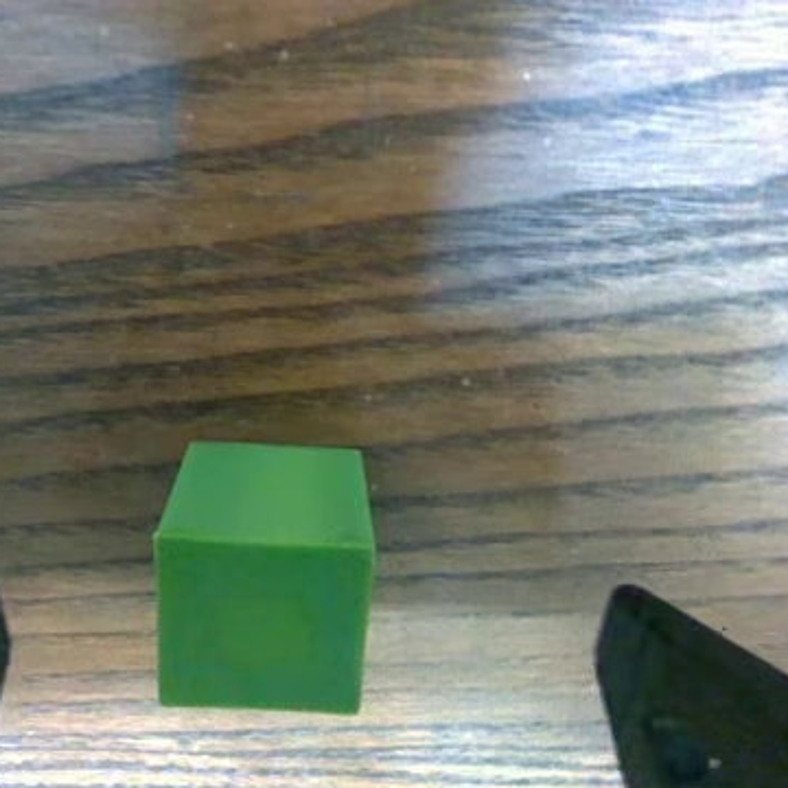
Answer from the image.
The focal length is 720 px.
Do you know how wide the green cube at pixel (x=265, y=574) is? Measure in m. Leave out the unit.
0.026

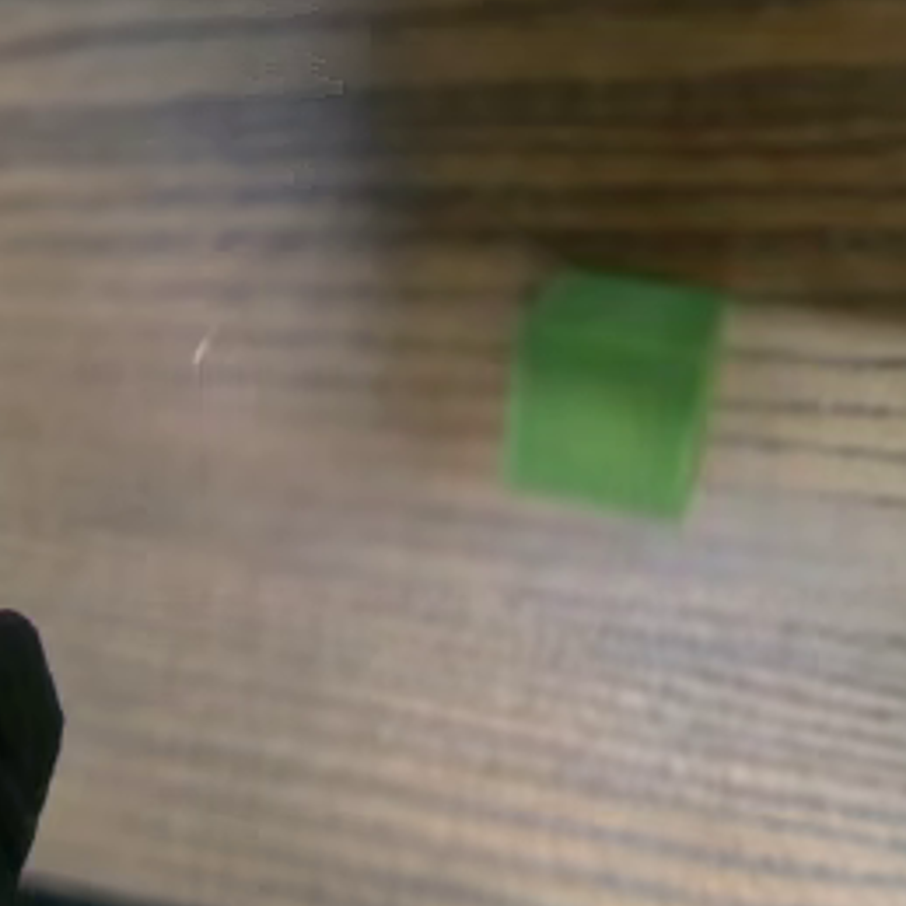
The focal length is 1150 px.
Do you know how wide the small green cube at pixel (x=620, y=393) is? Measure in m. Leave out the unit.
0.026

